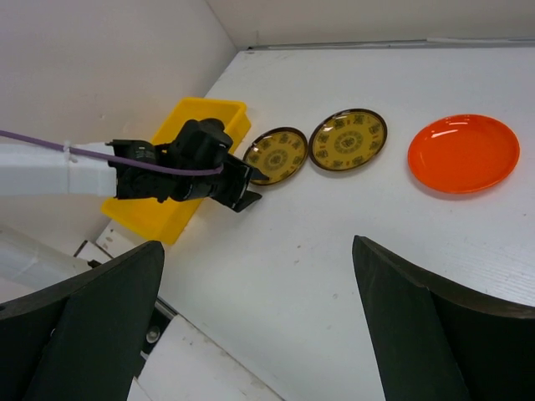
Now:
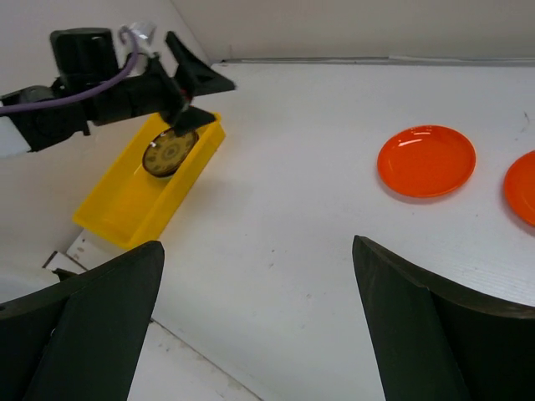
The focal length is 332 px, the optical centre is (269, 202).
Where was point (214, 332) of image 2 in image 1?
[237, 328]
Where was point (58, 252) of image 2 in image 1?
[88, 241]
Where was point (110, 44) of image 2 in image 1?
moved
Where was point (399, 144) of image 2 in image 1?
[433, 135]
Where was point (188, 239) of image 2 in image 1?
[212, 232]
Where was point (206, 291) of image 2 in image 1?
[230, 286]
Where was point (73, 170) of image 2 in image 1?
hidden
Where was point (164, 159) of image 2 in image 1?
hidden
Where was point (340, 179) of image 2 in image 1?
[370, 172]
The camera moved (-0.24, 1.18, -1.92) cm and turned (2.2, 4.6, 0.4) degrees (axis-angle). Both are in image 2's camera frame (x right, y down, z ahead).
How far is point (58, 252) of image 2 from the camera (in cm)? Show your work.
Same point in image 1: (88, 241)
Lens distortion: small
With the camera's turn undone = (88, 241) rotated by (-2.2, -4.6, -0.4) degrees = (51, 258)
Parallax in x = 51 − 58 = -7 px, too small to triangulate
Estimated depth ≈ 81.5 cm
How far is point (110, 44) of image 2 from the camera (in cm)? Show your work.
Same point in image 1: it moved, so can't triangulate
Estimated depth ≈ 39.5 cm
